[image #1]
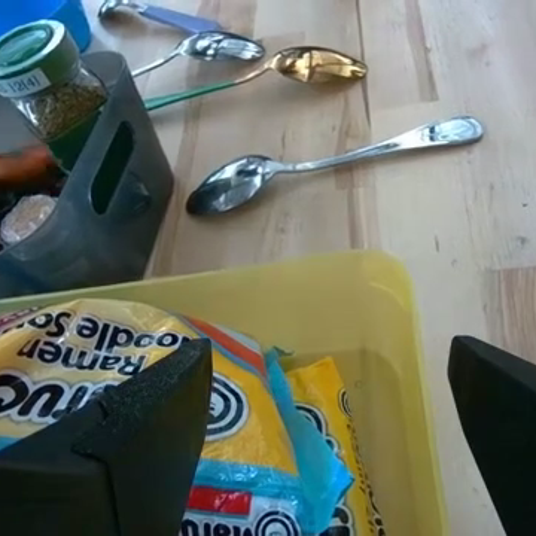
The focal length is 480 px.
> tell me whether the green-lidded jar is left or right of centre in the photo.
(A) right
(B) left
B
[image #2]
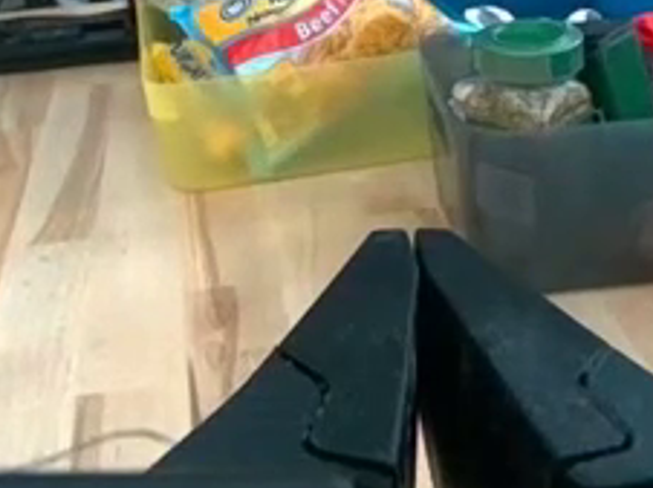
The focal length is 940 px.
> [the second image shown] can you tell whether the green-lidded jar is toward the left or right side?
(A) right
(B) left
A
